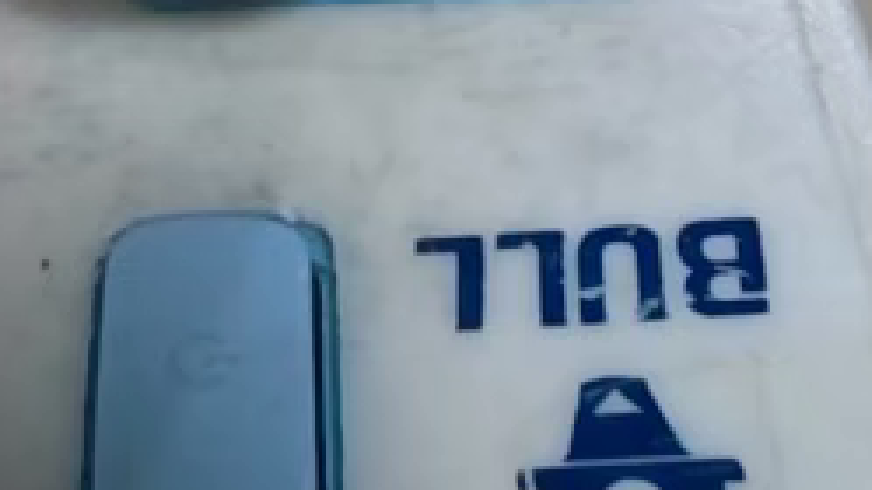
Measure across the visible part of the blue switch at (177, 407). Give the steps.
True span ≈ 1.3 cm
Endpoints: (89, 407), (334, 407)
Span in the image = 334 − 89 = 245 px
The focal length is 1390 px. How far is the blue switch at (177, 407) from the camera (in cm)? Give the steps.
Distance = focal length × true span ÷ span in the image = 1390 × 1.3 ÷ 245 = 7.4 cm
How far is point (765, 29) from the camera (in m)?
0.082
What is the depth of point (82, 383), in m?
0.074
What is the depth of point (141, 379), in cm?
7.1
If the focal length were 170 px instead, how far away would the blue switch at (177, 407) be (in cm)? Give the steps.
Distance = focal length × true span ÷ span in the image = 170 × 1.3 ÷ 245 = 0.9 cm
